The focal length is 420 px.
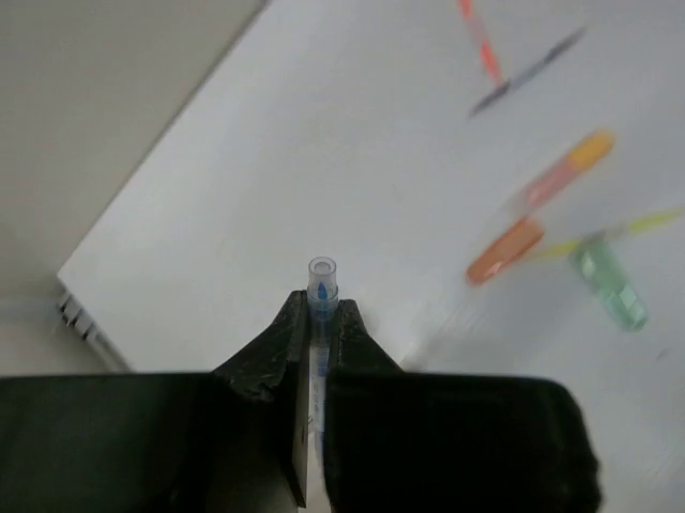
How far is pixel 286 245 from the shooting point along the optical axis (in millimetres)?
490

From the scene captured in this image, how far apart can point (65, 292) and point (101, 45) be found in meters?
0.341

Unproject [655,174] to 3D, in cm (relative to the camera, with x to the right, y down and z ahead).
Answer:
(29.9, -8.2, 39.7)

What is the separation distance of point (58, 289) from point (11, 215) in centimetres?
14.5

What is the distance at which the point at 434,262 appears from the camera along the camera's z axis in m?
0.440

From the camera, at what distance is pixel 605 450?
36.9cm

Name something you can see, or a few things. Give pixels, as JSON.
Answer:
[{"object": "blue core", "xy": [321, 280]}]

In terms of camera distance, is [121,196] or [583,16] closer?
[583,16]

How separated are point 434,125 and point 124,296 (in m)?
0.438

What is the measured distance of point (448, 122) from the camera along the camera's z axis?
0.462 metres

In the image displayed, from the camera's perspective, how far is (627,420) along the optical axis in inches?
14.52

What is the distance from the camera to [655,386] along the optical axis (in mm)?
368

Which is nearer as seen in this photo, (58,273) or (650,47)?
(650,47)

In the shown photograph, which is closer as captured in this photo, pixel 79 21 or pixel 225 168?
pixel 79 21

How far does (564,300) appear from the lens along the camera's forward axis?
0.400 metres

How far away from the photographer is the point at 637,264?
15.27 inches

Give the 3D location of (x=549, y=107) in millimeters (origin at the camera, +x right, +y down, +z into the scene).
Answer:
(216, -160, 435)

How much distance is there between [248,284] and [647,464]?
42.3 cm
